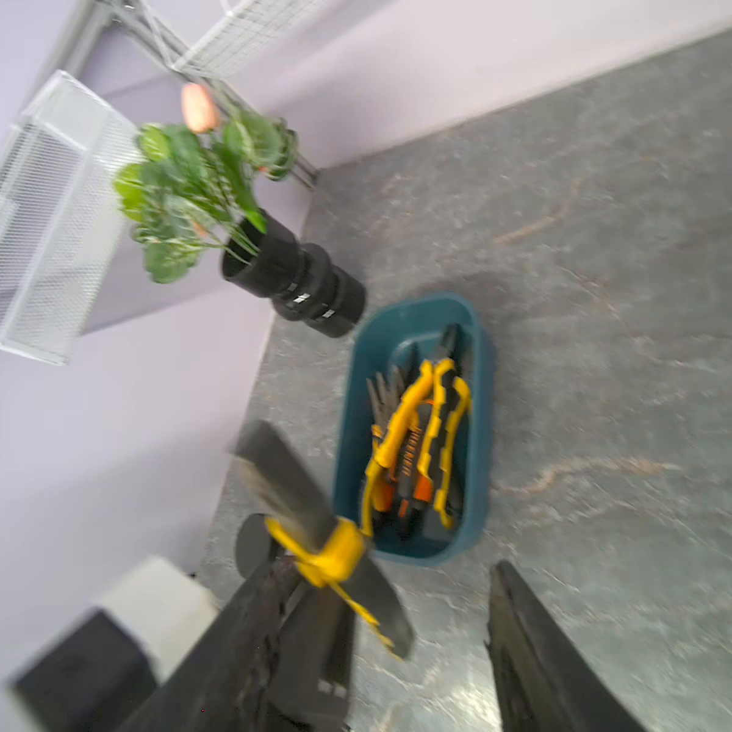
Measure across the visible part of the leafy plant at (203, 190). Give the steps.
Real size ≈ 19.6 cm
Edges: (124, 212), (291, 168)
Apparent size = sqrt((291 - 124)^2 + (212 - 168)^2) = 173 px
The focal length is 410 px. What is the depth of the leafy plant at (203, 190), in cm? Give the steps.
Depth = focal length * real size / apparent size = 410 * 19.6 / 173 = 46.5 cm
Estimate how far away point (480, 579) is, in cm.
38.1
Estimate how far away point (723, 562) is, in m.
0.29
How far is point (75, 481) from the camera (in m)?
0.58
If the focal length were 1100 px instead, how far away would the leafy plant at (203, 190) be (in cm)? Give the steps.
Depth = focal length * real size / apparent size = 1100 * 19.6 / 173 = 124.6 cm
